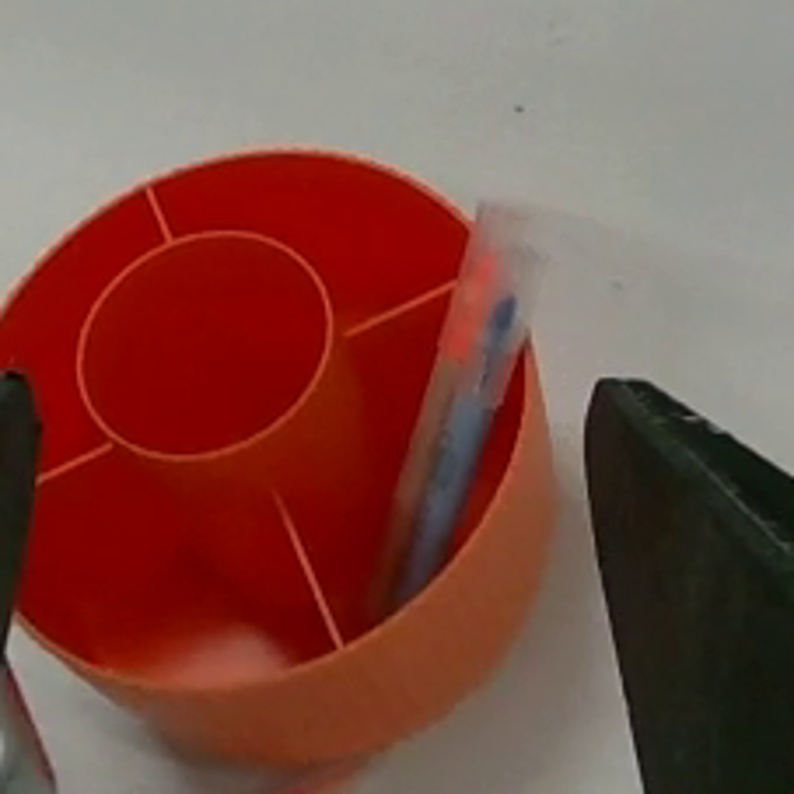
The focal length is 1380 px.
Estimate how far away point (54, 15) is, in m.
0.580
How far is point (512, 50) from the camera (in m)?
0.511
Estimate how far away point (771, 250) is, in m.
0.437
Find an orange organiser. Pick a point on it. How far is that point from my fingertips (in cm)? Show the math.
Where the fingertips would meet: at (303, 408), depth ≈ 14.9 cm
Orange organiser: at (225, 341), depth ≈ 35.2 cm
Ahead = object depth − fingertip depth = 35.2 − 14.9 = 20.3 cm
Right of the fingertips ≈ -2.0 cm
Down from the fingertips ≈ 1.1 cm
Straight-line distance = √(ahead² + right² + down²) = √(20.3² + (-2.0)² + 1.1²) = 20.4 cm
